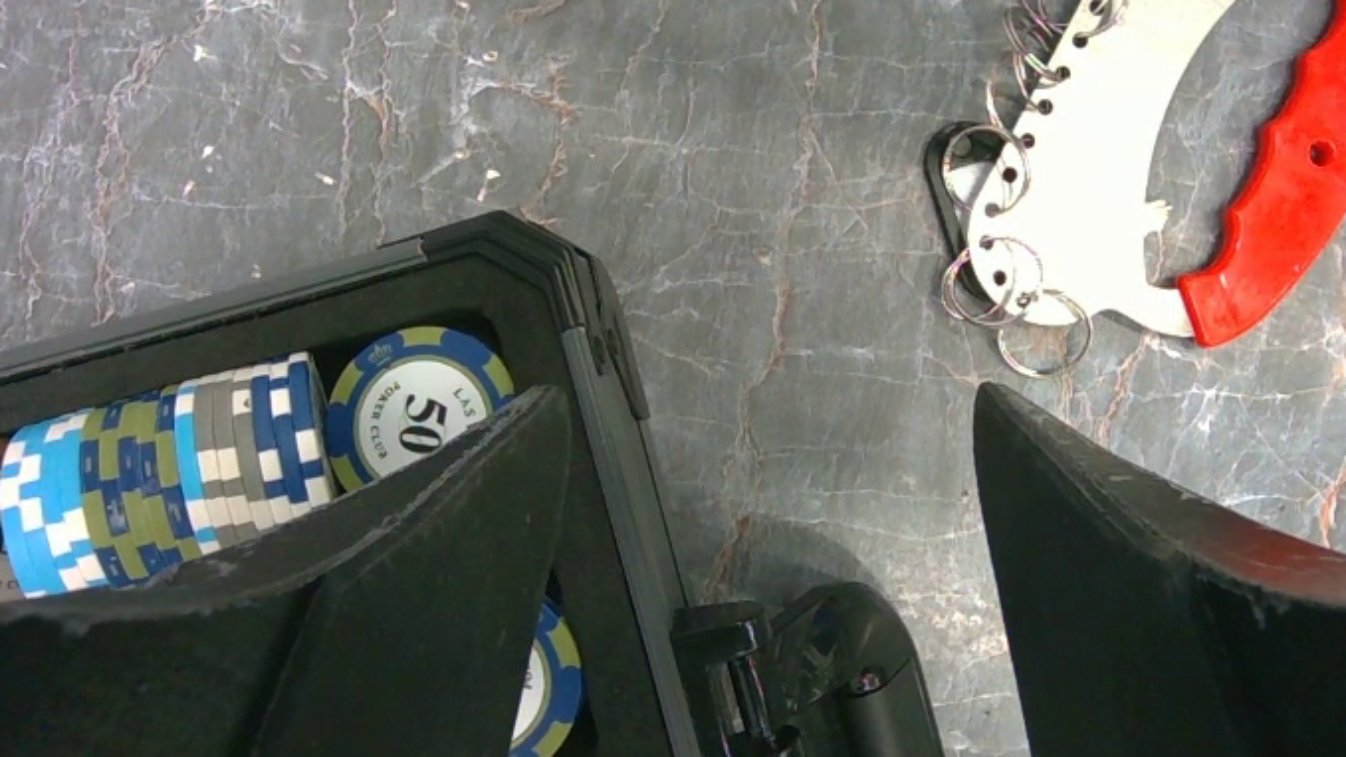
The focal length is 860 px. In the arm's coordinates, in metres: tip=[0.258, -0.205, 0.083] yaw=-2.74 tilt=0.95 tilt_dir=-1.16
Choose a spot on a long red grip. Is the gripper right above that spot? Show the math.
Long red grip: pixel (1323, 137)
Where the gripper would land: (776, 388)
Offset right in the picture ≈ 0.143 m
Offset up in the picture ≈ 0.063 m
Picture right, in the arm's axes = (cos(yaw), sin(yaw)) = (cos(-2.74), sin(-2.74)) = (-0.920, -0.391)
Picture up, in the arm's axes = (-sin(yaw), cos(yaw)) = (0.391, -0.920)
Move = offset right × picture right + offset up × picture up = 0.143 × (-0.920, -0.391) + 0.063 × (0.391, -0.920) = (-0.107, -0.114) m
New position = tip + move = (0.258, -0.205) + (-0.107, -0.114) = (0.151, -0.319) m
Length of the move = √((-0.107)² + (-0.114)²) = 0.156 m
Lined up (within 0.02 m)? 0.156 ≥ 0.02, so no
